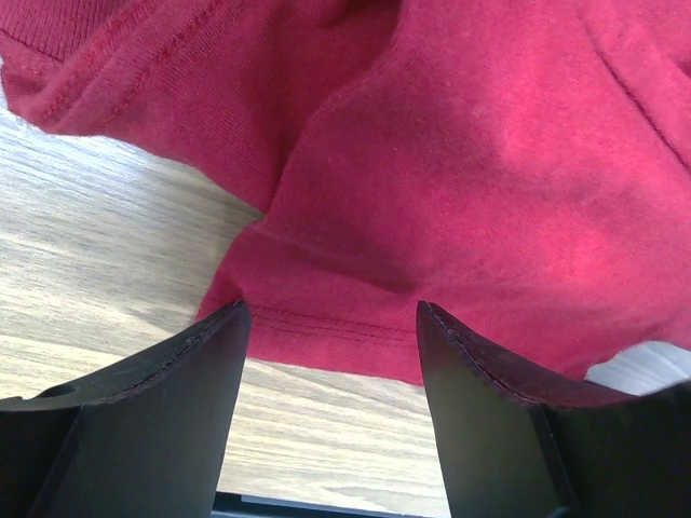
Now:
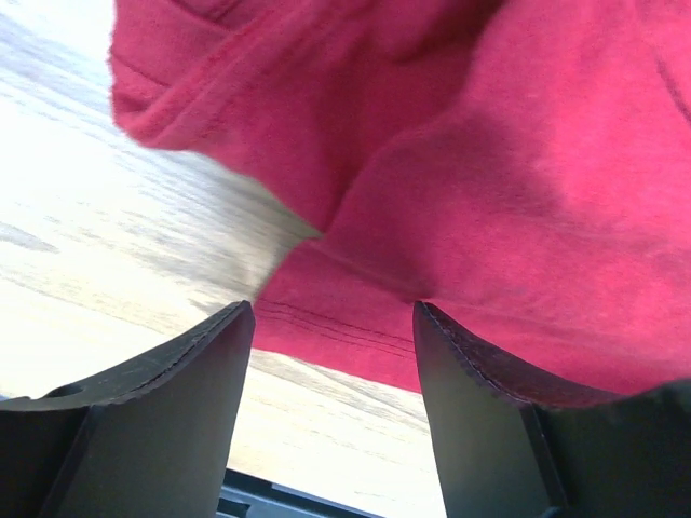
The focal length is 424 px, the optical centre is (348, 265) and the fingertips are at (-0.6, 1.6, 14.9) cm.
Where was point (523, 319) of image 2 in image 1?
[475, 285]
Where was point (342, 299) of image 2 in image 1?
[293, 288]
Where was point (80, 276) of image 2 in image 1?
out of view
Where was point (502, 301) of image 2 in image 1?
[453, 267]
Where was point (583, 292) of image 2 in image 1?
[528, 248]
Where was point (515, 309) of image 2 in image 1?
[466, 273]
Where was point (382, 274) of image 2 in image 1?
[332, 255]
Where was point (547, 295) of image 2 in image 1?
[496, 255]
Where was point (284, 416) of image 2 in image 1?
[246, 421]
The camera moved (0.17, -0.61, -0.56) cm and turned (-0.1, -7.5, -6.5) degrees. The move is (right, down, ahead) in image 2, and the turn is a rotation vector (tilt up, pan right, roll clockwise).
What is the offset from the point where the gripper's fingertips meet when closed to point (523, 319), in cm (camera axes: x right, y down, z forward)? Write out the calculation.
Match in image 1: (475, 285)
Lens distortion: small
With the camera's turn undone = (475, 285) rotated by (0.1, 7.5, 6.5) degrees = (535, 303)
Disparity in y = 303 - 319 = -16 px
Pixels from centre = 303 - 265 = 38 px
Depth = (focal length * move down - pixels from centre * move ahead) / disparity = (424 * (-0.61) - 38 * (-0.56)) / (-16) = (-258.64 - (-21.28)) / (-16) = -237.36 / (-16) = 14.8 cm
Right of the camera = (x - centre x) * depth / focal length = (523 - 348) * 14.8 / 424 = 6.1 cm
Down from the camera = (y - centre y) * depth / focal length = (319 - 265) * 14.8 / 424 = 1.9 cm
Offset = (right, down, depth) - fingertips = (6.1, 1.9, 14.8) - (-0.6, 1.6, 14.9) = (6.7, 0.3, -0.1) cm
Between the fingers? no
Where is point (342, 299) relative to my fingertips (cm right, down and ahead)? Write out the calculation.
Match in image 1: (293, 288)
Lens distortion: small
With the camera's turn undone = (293, 288) rotated by (0.1, 7.5, 6.5) degrees = (347, 284)
Disparity in y = 284 - 299 = -15 px
Pixels from centre = 284 - 265 = 19 px
Depth = (focal length * move down - pixels from centre * move ahead) / disparity = (424 * (-0.61) - 19 * (-0.56)) / (-15) = (-258.64 - (-10.64)) / (-15) = -248 / (-15) = 16.5 cm
Right of the camera = (x - centre x) * depth / focal length = (342 - 348) * 16.5 / 424 = -0.2 cm
Down from the camera = (y - centre y) * depth / focal length = (299 - 265) * 16.5 / 424 = 1.3 cm
Offset = (right, down, depth) - fingertips = (-0.2, 1.3, 16.5) - (-0.6, 1.6, 14.9) = (0.4, -0.3, 1.6) cm
Between the fingers? maybe
